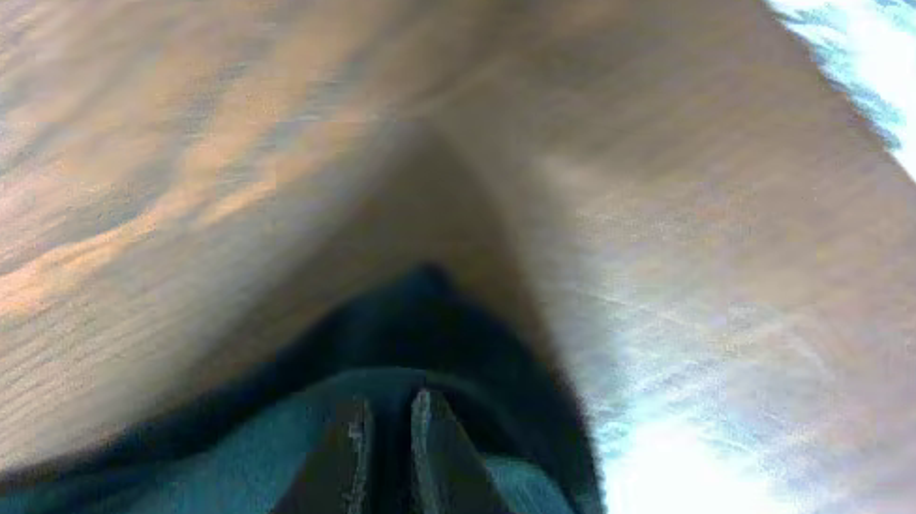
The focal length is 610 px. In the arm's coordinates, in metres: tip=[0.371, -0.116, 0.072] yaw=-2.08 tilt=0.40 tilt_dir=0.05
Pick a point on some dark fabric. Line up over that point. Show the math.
Dark fabric: at (398, 342)
Spot straight below the gripper: (455, 312)
Offset right in the picture ≈ -0.016 m
Offset up in the picture ≈ -0.010 m
Picture right, in the arm's axes = (cos(yaw), sin(yaw)) = (cos(-2.08), sin(-2.08)) = (-0.487, -0.873)
Picture up, in the arm's axes = (-sin(yaw), cos(yaw)) = (0.873, -0.487)
Move = offset right * picture right + offset up * picture up = -0.016 * (-0.487, -0.873) + (-0.010) * (0.873, -0.487) = (-0.001, 0.019) m
Target = tip + move = (0.371, -0.116) + (-0.001, 0.019) = (0.370, -0.097) m
Length of the move = sqrt((-0.001)^2 + 0.019^2) = 0.019 m
Lined up already (within 0.02 m)? 0.019 < 0.02, so yes
